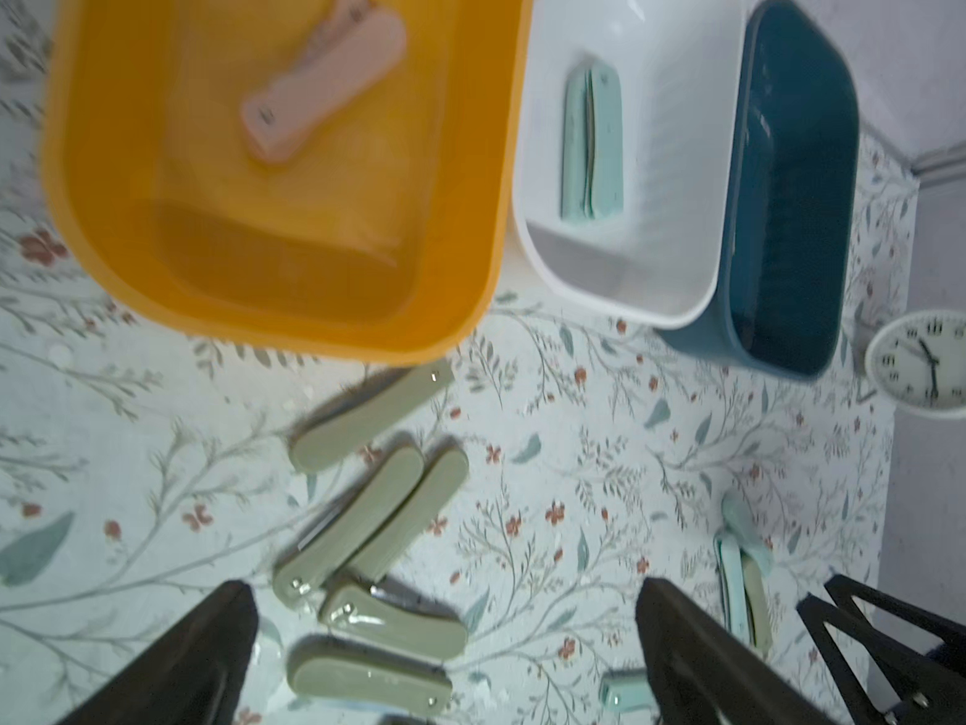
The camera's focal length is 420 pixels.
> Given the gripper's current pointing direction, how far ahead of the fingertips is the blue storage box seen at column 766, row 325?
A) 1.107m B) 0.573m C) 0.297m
C
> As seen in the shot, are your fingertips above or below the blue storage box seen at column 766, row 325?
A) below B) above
A
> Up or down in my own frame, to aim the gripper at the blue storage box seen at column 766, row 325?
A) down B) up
A
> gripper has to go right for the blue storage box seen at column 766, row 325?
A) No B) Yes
B
